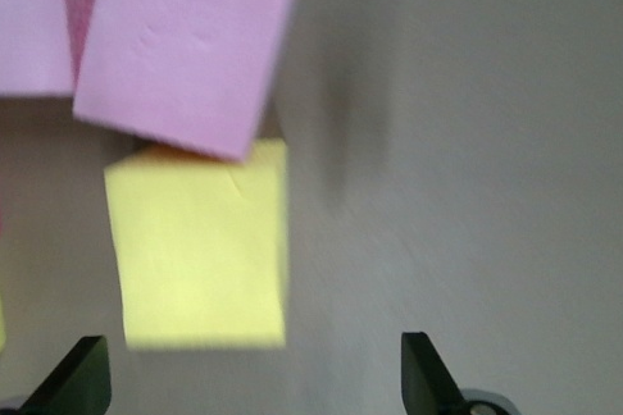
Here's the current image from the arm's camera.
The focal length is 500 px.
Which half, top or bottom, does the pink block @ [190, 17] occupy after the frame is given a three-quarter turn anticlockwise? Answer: top
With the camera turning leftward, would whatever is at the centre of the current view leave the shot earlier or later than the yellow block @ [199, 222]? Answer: earlier
